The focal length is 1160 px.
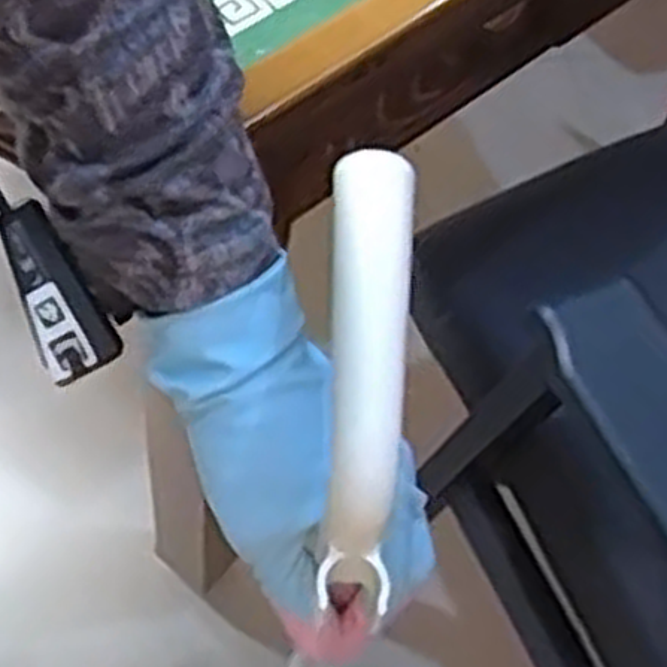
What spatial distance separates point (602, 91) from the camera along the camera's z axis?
4.982 ft

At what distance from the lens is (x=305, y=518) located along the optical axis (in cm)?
43.8

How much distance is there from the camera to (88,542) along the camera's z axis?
46.75 inches

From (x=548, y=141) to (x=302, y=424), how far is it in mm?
1121

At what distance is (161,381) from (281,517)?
0.220 feet

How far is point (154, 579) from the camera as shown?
1167mm

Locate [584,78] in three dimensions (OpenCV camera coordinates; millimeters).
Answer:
(331, -339, 1531)

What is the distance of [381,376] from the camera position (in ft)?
1.25

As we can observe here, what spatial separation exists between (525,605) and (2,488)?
2.179ft

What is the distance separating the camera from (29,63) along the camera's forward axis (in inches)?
14.86

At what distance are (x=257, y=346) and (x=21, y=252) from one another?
0.315ft

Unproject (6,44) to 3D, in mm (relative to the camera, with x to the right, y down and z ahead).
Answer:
(-110, -97, 376)

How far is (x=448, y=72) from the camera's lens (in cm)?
64.5

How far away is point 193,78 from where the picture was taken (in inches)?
15.36

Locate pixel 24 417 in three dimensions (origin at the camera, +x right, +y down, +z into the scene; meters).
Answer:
(-0.336, 0.089, 1.257)

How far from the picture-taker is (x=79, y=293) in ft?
1.43
